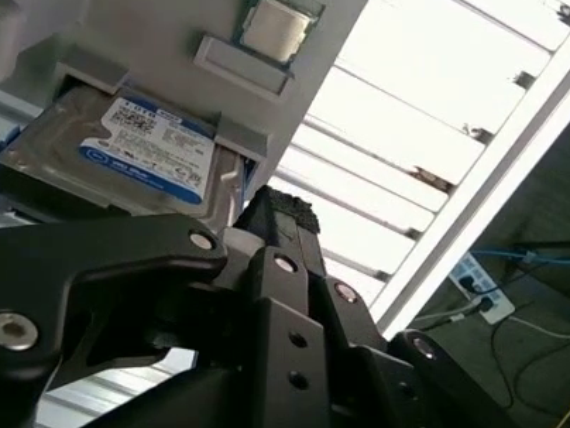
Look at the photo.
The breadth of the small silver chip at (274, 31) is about 3.4cm.
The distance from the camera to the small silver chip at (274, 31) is 31.4cm.
